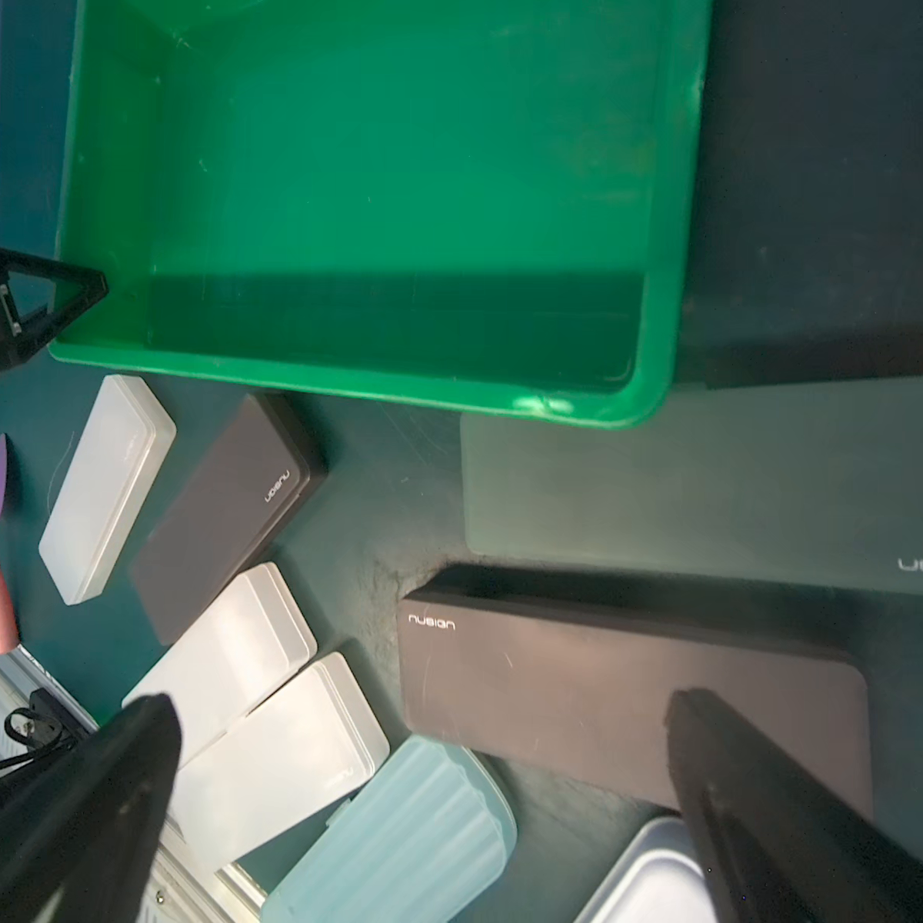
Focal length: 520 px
left or right from the fingertips to the grey-green case at (x=858, y=485): right
forward end effector travel left to the grey-green case at (x=858, y=485) (millimetres): 93
